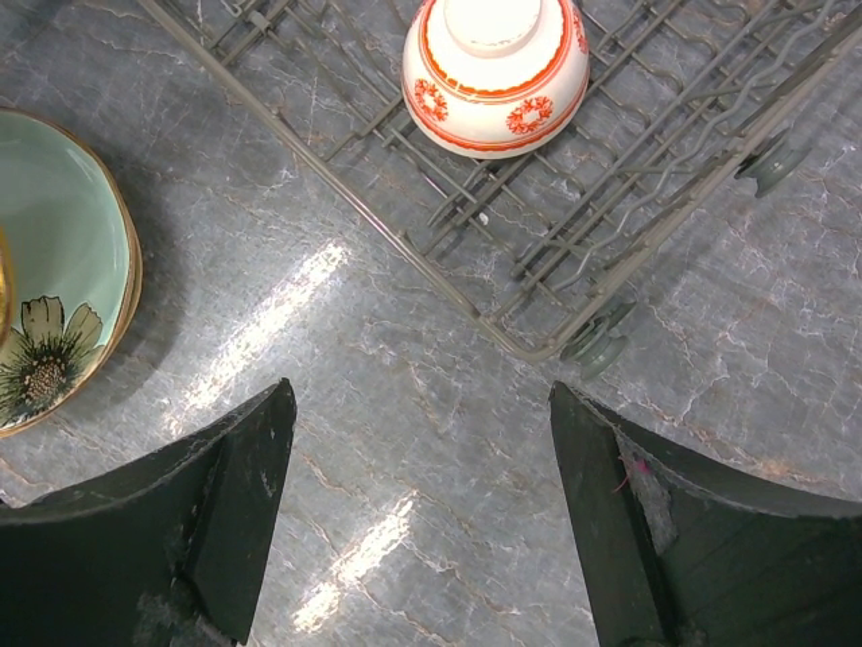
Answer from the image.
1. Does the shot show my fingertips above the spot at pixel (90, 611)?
yes
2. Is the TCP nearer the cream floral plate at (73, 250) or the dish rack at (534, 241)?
dish rack
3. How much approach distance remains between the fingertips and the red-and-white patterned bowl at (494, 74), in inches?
7.7
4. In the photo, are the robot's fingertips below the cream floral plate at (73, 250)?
yes
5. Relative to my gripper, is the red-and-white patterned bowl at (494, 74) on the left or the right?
right
